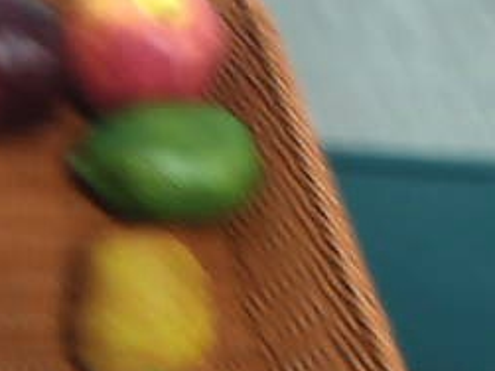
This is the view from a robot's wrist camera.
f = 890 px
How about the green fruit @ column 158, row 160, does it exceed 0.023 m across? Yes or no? Yes.
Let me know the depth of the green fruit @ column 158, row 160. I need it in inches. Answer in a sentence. The range from the camera to the green fruit @ column 158, row 160 is 15.0 in.
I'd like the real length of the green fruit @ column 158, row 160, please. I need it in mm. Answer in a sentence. The estimated length of the green fruit @ column 158, row 160 is 84 mm.
